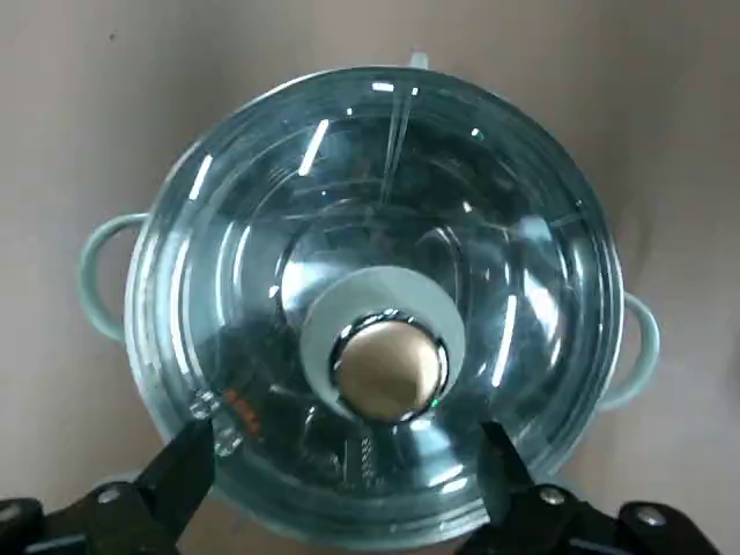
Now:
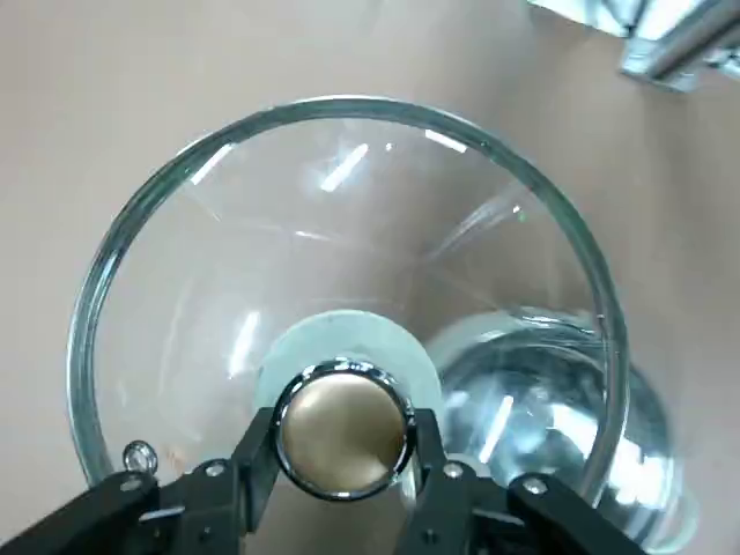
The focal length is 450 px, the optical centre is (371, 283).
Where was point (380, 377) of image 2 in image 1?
moved
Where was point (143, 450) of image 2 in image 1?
moved
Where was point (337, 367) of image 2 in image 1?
moved
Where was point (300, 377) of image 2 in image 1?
moved
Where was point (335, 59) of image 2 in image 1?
out of view
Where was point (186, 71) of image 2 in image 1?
out of view
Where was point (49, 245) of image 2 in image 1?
out of view
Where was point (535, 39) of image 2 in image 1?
out of view
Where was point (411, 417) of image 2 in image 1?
on the gripper
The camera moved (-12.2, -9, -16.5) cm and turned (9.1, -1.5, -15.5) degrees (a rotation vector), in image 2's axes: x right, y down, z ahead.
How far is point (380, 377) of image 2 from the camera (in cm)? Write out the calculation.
Match in image 1: it moved, so can't triangulate
Depth by eye ≈ 12.4 cm
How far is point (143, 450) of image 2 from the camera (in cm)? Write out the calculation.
Match in image 1: it moved, so can't triangulate
Depth by eye ≈ 15.2 cm
